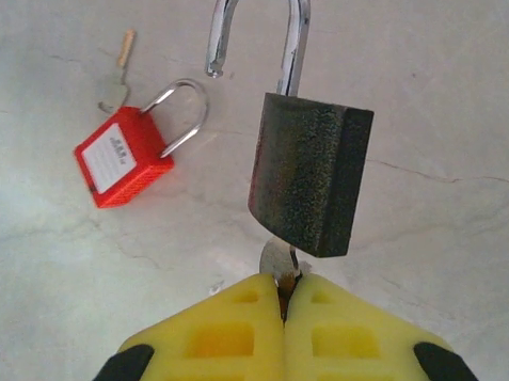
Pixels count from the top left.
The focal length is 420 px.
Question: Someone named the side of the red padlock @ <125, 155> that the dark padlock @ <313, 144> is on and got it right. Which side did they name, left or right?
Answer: right

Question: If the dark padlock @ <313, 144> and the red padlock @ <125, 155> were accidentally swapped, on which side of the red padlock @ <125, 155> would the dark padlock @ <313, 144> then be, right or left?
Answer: left

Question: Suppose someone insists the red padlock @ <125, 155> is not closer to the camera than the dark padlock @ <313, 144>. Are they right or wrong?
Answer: right

